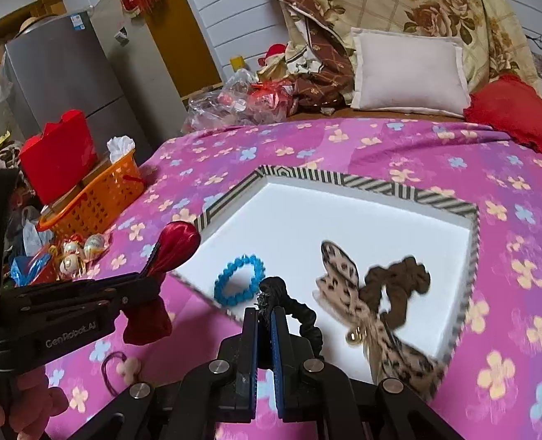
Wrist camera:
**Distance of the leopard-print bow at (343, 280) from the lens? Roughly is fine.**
20 cm

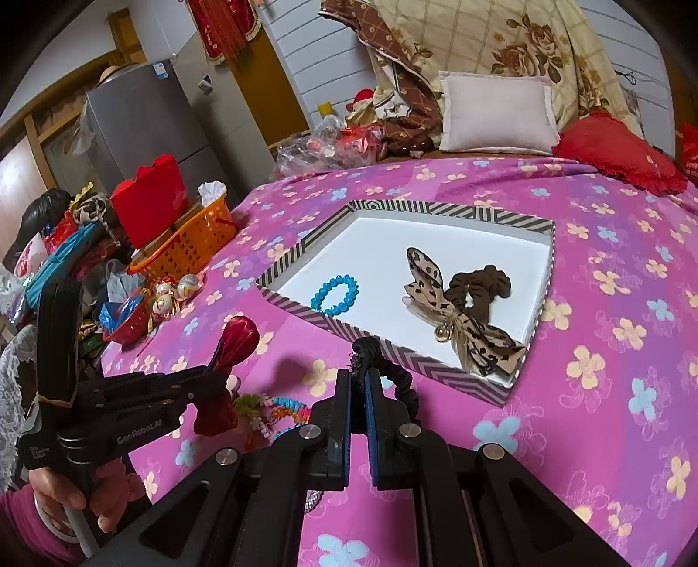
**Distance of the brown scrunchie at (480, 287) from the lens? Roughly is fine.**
22 cm

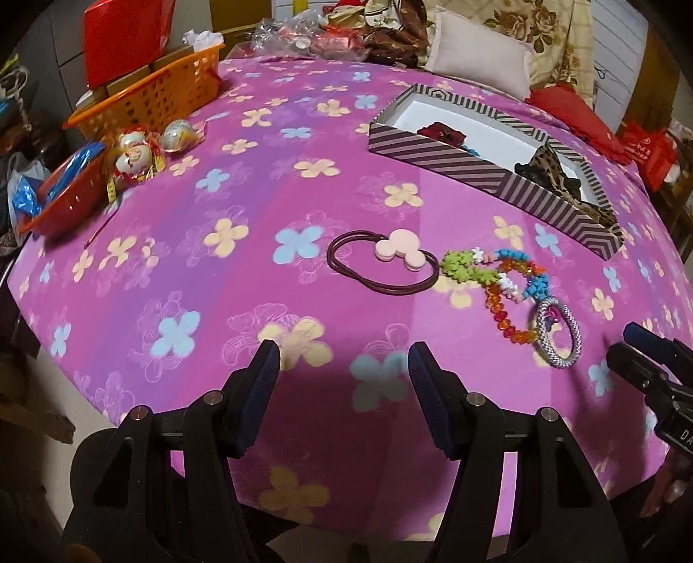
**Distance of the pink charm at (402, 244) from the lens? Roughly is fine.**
19 cm

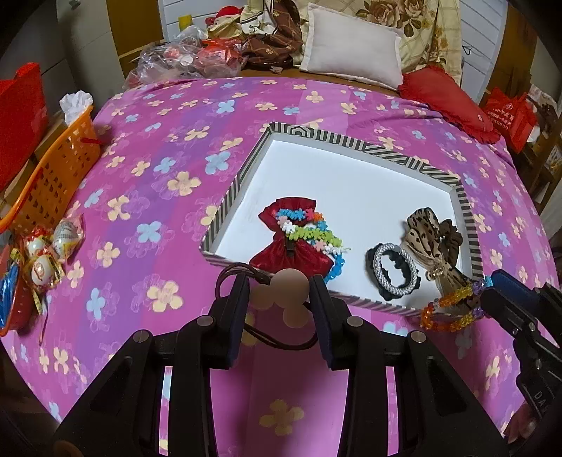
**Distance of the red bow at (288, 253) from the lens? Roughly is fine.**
21 cm

